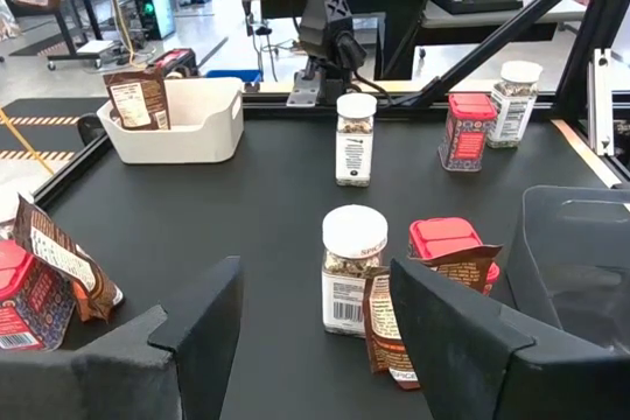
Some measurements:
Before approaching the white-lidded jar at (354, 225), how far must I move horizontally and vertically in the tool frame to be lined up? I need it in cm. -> 4.1 centimeters to the right; 4.3 centimeters down
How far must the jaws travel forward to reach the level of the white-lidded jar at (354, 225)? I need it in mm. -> 152 millimeters
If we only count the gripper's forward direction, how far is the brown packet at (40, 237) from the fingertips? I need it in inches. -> 7.0 inches
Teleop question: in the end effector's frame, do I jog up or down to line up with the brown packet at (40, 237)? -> Down
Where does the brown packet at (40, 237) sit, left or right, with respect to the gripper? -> Left
